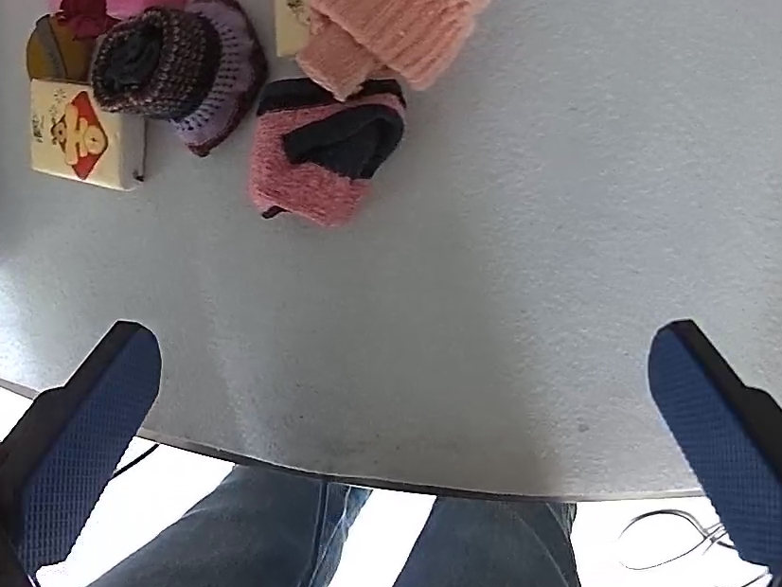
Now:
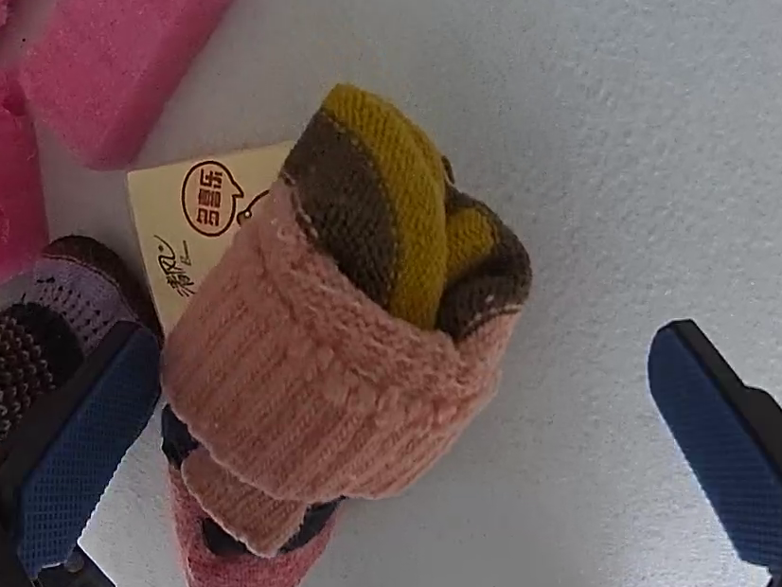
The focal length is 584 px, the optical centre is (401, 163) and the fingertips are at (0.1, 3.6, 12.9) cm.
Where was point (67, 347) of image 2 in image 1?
[215, 41]
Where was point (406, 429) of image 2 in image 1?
[434, 2]
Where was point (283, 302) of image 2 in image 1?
out of view
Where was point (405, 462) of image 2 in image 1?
[431, 33]
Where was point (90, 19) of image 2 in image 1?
out of view
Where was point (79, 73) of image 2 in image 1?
out of view
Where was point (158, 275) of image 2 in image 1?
[282, 3]
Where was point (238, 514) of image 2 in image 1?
[330, 65]
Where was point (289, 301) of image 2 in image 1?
out of view
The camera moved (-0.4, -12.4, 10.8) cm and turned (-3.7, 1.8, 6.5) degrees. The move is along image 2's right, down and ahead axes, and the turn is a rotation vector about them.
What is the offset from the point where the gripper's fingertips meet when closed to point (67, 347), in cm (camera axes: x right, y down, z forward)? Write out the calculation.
In image 1: (215, 41)
Lens distortion: too large to triangulate
Estimated depth ≈ 16.1 cm
Right of the camera ≈ -10.9 cm
Down from the camera ≈ 6.0 cm
From the fingertips = (right, down, depth) − fingertips = (-10.9, 6.0, 16.1) − (0.1, 3.6, 12.9) = (-11.0, 2.4, 3.2) cm
Between the fingers? no
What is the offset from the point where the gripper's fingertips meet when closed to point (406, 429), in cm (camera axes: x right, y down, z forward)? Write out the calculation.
In image 1: (434, 2)
Lens distortion: large, but it mostly cancels out here
Corrected for the turn = (434, 2) rotated by (3.7, -1.8, -6.5) degrees = (395, -41)
Shift in y = -41 − 429 = -470 px
Pixels from centre = -41 − 163 = -204 px
Depth = (focal length × move down − pixels from centre × move ahead) ÷ shift = (584 × (-12.4) − (-204) × 10.8) ÷ (-470) = (-7241.6 − (-2203.2)) ÷ (-470) = -5038.4 ÷ (-470) = 10.7 cm
Right of the camera ≈ 0.1 cm
Down from the camera ≈ 5.3 cm
From the fingertips = (right, down, depth) − fingertips = (0.1, 5.3, 10.7) − (0.1, 3.6, 12.9) = (0.0, 1.7, -2.2) cm
Between the fingers? maybe
